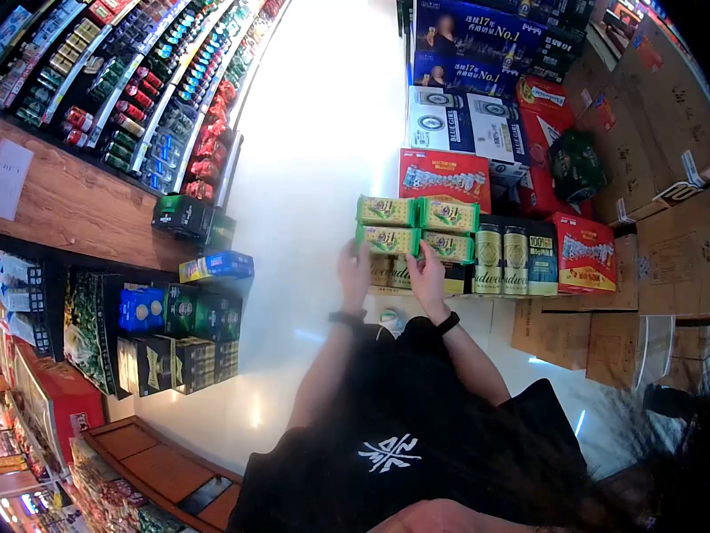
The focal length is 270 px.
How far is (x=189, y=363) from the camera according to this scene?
1.085 meters

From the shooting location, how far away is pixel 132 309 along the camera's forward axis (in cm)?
89.5

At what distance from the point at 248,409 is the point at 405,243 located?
149.4cm

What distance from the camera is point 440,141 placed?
744mm

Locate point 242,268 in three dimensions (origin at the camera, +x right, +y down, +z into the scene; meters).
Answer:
(-0.650, 0.010, 1.495)

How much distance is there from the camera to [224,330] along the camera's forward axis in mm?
1377

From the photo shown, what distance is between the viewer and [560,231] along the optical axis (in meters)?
0.606

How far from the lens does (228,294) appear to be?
4.605 feet

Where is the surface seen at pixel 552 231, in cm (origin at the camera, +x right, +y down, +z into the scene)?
(55.6, -9.6, 61.2)

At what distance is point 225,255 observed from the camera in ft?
4.566

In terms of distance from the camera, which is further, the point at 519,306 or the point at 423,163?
the point at 519,306

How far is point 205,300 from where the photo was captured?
1351 mm

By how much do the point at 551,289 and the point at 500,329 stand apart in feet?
2.945

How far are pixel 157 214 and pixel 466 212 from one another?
150.8 cm

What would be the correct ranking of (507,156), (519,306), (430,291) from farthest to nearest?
1. (519,306)
2. (507,156)
3. (430,291)

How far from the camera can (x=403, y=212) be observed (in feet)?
1.936

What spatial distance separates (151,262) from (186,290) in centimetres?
30.2

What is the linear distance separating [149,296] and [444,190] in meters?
1.302

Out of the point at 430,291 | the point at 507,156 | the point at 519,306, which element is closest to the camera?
the point at 430,291

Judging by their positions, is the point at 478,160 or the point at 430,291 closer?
the point at 430,291

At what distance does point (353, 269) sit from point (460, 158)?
0.495 meters

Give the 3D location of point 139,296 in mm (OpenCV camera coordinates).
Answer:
(-974, 136, 953)
